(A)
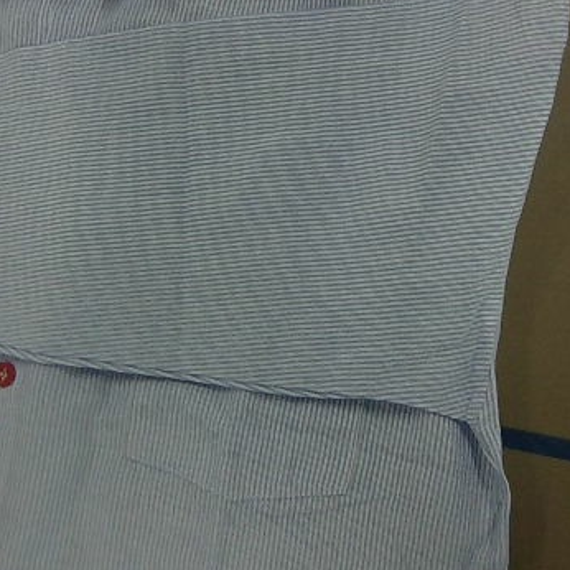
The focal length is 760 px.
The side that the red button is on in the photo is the left.
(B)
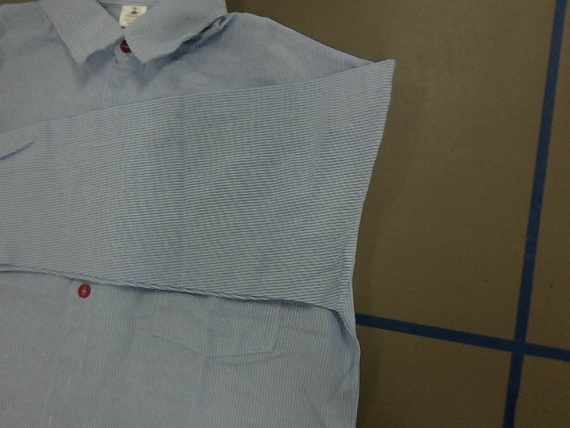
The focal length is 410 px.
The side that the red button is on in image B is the left.
